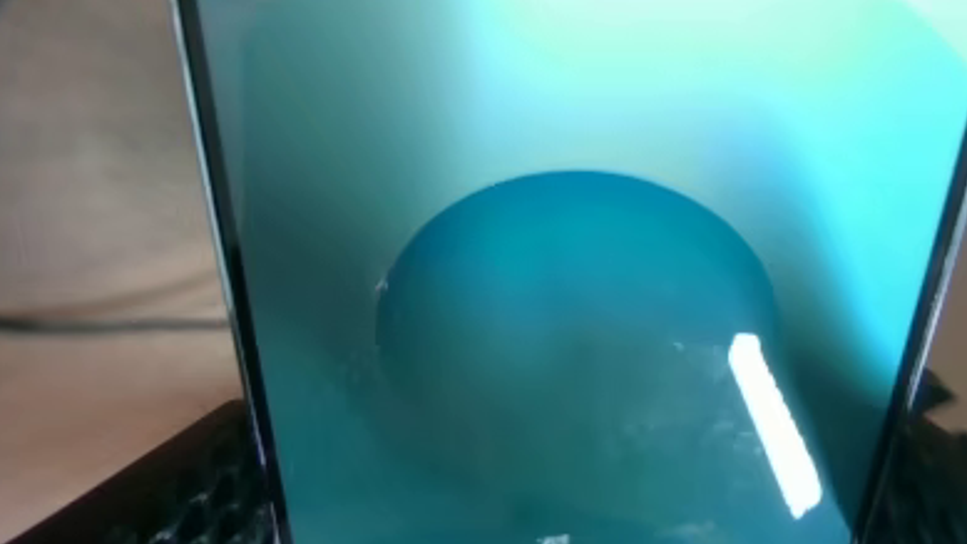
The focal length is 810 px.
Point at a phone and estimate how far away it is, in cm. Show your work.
Position in the image: (592, 93)
Endpoints: (214, 224), (952, 244)
Size in pixels = √((952 − 214)² + (244 − 224)²) = 738 px
Real size ≈ 7.0 cm
Distance from the camera = focal length × real size ÷ size in pixels = 810 × 7.0 ÷ 738 = 7.7 cm
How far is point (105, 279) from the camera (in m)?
0.266
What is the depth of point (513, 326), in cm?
8.1
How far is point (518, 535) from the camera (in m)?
0.092
